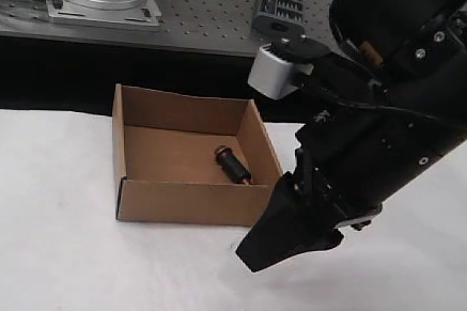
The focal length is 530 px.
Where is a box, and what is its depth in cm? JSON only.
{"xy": [186, 201], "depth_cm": 46.3}
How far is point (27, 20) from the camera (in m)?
0.580
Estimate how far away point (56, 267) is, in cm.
41.4
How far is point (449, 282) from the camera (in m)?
0.506
